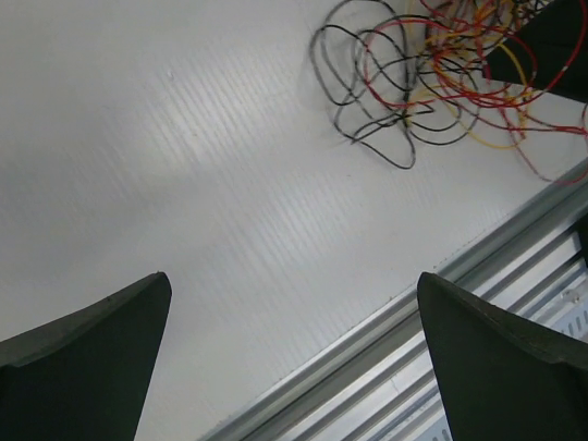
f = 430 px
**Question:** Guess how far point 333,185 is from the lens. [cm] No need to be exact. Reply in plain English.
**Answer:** The camera sees point 333,185 at a depth of 29 centimeters.

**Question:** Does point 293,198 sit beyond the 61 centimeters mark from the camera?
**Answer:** no

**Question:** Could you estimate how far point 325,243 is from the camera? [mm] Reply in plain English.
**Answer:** The estimated depth of point 325,243 from the camera is 298 millimeters.

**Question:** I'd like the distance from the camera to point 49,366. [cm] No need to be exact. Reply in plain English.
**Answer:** From where the picture was taken, point 49,366 is about 8 centimeters away.

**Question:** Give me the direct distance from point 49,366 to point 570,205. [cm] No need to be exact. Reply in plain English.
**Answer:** The vector from point 49,366 to point 570,205 has a length of 43 centimeters.

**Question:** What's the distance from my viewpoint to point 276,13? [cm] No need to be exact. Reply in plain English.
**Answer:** In camera coordinates, point 276,13 has a depth of 26 centimeters.

